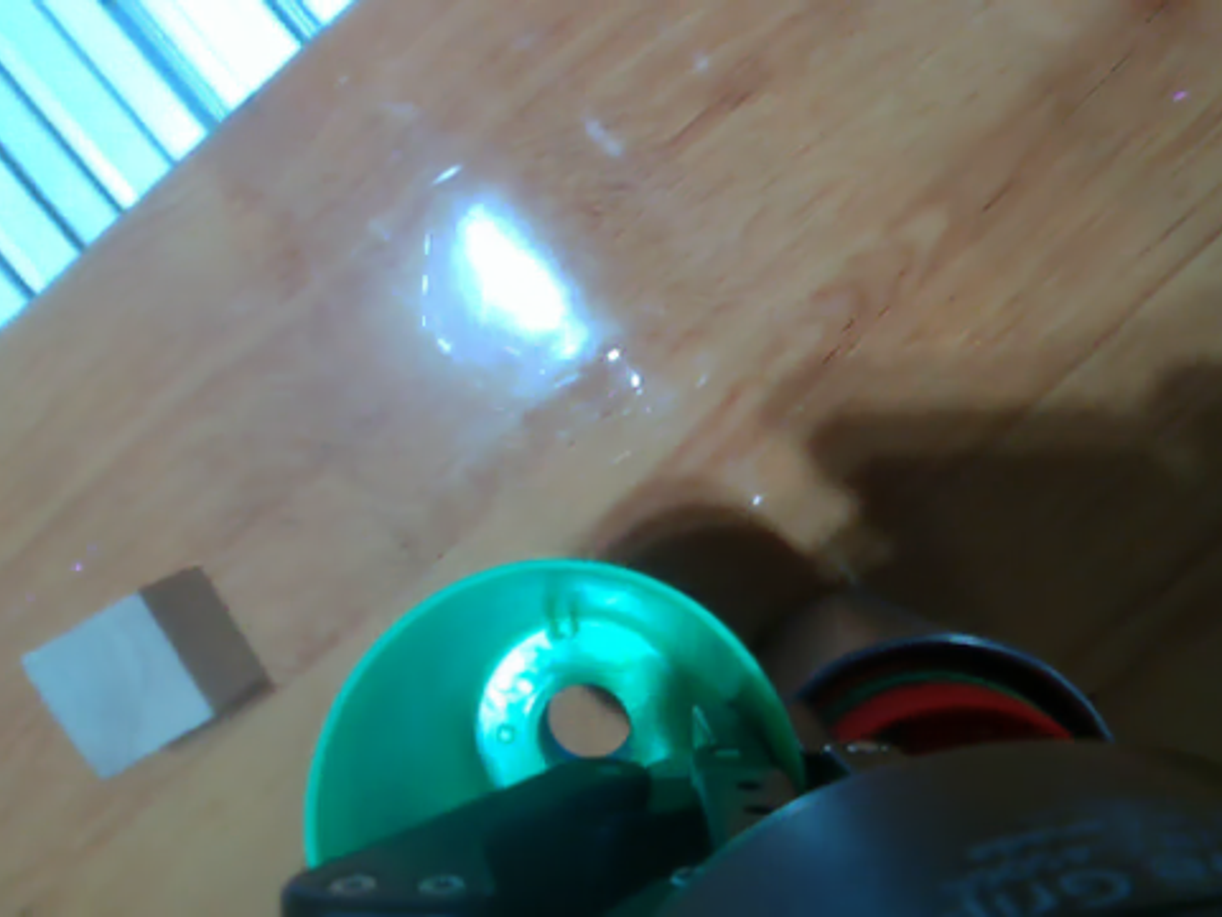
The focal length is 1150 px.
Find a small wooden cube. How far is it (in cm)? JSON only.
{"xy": [146, 673], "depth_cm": 37.9}
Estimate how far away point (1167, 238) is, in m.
0.392
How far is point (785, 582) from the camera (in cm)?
41.4
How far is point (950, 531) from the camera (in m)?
0.408
